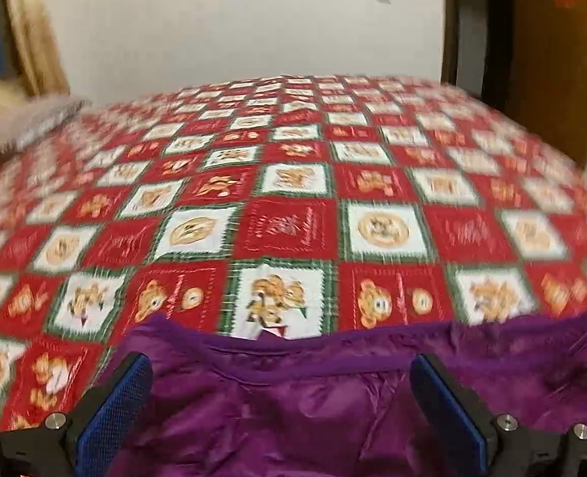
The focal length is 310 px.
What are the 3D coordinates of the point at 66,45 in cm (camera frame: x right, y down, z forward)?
(-143.6, -130.7, 133.1)

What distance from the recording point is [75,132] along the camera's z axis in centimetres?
79.7

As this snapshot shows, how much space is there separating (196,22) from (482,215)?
75.06 inches

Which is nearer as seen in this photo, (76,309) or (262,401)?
(262,401)

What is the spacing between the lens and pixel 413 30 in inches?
63.24

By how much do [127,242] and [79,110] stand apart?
1266 mm

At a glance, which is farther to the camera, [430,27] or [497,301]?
[430,27]

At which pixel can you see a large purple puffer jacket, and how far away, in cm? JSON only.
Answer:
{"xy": [307, 462], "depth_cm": 12.5}

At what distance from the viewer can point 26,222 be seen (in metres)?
0.36

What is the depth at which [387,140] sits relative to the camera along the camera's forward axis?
485 millimetres

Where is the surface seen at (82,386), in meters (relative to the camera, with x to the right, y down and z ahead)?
(-0.157, 0.107, 0.175)

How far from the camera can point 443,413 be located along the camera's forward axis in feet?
0.24

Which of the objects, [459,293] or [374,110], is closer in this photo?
[459,293]

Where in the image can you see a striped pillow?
(17, 134)

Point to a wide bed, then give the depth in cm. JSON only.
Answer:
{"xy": [378, 228], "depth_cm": 29.6}

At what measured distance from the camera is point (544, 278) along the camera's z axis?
0.763 ft

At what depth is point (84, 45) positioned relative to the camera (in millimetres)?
1406

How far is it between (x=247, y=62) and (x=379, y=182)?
1.72 meters

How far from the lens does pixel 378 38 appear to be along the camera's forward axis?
1.65 meters

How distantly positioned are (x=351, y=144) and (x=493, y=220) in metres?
0.24
